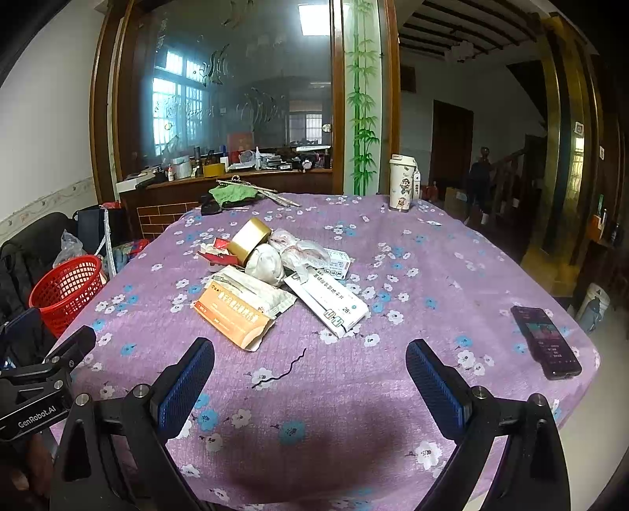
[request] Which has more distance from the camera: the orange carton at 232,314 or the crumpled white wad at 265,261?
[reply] the crumpled white wad
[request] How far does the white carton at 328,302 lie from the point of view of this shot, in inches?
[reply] 11.6 inches
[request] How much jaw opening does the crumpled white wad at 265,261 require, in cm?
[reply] 5.0 centimeters
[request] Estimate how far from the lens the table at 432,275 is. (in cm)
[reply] 38.5 centimeters
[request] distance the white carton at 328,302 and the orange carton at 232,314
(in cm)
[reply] 11.6 centimeters
